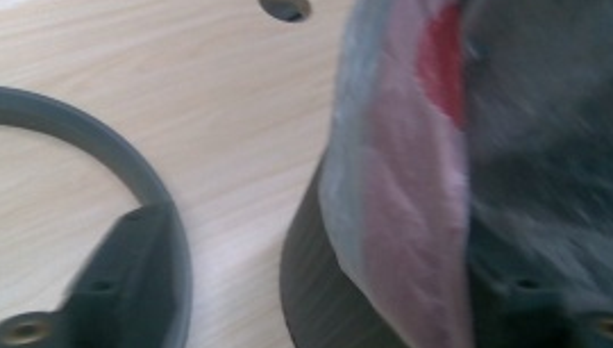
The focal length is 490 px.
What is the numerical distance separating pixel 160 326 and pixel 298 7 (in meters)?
0.41

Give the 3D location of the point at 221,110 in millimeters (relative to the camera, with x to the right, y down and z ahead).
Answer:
(-63, -46, 360)

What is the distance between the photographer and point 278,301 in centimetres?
29.0

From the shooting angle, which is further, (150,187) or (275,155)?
(275,155)

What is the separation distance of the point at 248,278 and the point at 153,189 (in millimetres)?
79

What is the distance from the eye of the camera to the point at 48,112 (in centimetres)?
29.8

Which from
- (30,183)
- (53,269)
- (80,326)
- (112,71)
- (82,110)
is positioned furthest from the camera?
(112,71)

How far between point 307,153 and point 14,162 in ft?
0.64

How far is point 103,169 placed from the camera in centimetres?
30.2

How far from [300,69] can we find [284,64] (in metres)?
0.01

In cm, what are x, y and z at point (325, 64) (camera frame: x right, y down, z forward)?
(1.4, -9.0, 42.2)

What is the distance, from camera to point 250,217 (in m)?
0.32

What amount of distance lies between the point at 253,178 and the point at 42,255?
0.14 metres

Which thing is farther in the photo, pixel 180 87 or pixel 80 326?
pixel 180 87

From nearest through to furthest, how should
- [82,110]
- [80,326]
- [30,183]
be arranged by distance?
[80,326]
[30,183]
[82,110]

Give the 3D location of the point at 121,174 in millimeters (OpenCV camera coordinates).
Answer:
(-117, 0, 301)

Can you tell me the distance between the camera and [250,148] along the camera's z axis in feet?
1.14

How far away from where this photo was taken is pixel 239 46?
40.4cm

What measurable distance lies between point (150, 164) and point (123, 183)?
0.02 metres

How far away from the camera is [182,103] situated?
1.156 ft

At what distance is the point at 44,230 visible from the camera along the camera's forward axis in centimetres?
26.7

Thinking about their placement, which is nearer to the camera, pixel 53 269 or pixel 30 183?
pixel 53 269

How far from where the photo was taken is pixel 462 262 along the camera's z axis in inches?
3.31
